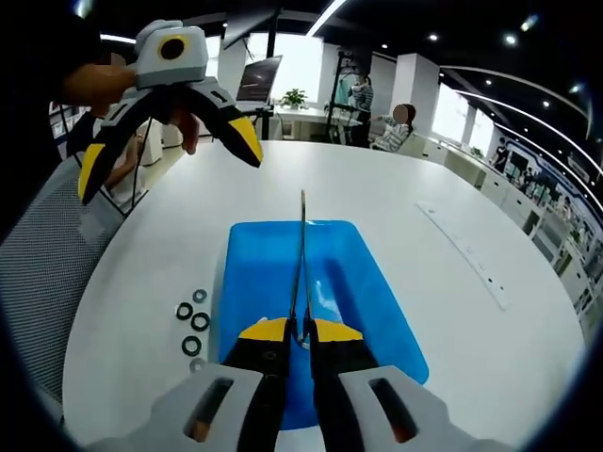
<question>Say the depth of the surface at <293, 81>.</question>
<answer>Around 125.7 in.</answer>
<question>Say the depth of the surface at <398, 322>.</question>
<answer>Around 4.7 in.</answer>
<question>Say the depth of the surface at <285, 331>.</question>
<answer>Around 3.6 in.</answer>
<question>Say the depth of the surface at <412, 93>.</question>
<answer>Around 112.6 in.</answer>
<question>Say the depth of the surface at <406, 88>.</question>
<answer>Around 112.5 in.</answer>
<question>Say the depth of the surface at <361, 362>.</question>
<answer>Around 2.5 in.</answer>
